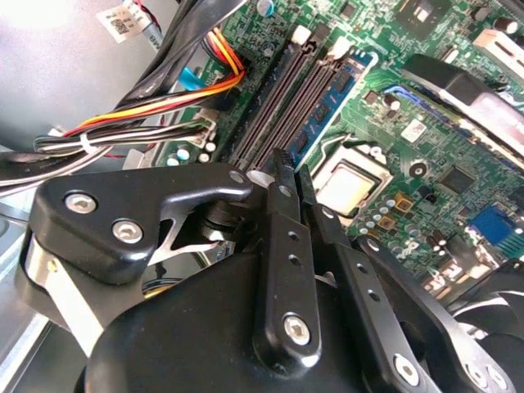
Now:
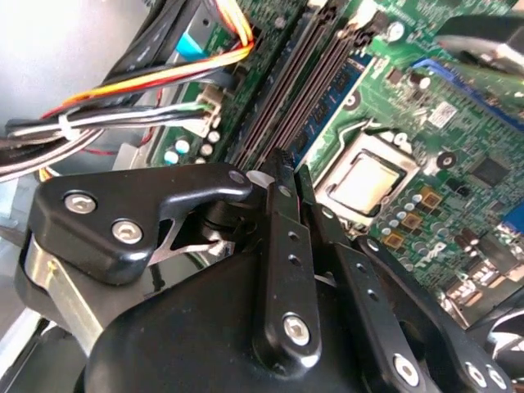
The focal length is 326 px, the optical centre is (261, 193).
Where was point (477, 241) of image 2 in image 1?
[445, 241]
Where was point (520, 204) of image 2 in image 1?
[485, 210]
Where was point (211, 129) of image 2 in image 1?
[208, 141]
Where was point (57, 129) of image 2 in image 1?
[79, 146]
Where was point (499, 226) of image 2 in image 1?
[466, 229]
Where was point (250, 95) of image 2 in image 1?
[242, 111]
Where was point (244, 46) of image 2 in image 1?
[236, 75]
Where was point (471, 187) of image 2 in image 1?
[440, 194]
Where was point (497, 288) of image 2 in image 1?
[463, 284]
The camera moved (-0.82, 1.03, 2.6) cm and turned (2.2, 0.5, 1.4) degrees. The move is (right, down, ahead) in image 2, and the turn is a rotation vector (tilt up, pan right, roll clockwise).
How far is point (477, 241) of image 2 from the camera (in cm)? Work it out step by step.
In image 1: (445, 241)
Lens distortion: small
Corrected for the turn = (445, 241) rotated by (-2.2, -0.5, -1.4) degrees = (444, 249)
Parallax in x = 444 - 477 = -33 px
Pixels from centre = 444 - 261 = 183 px
Depth = (focal length · move right - pixels from centre · move ahead) / parallax = (326 · (-0.82) - 183 · 2.6) / (-33) = (-267.32 - 475.8) / (-33) = -743.12 / (-33) = 22.5 cm
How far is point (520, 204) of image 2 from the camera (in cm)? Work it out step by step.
In image 1: (485, 210)
Lens distortion: small
Corrected for the turn = (485, 210) rotated by (-2.2, -0.5, -1.4) degrees = (482, 217)
Parallax in x = 482 - 520 = -38 px
Pixels from centre = 482 - 261 = 221 px
Depth = (focal length · move right - pixels from centre · move ahead) / parallax = (326 · (-0.82) - 221 · 2.6) / (-38) = (-267.32 - 574.6) / (-38) = -841.92 / (-38) = 22.2 cm
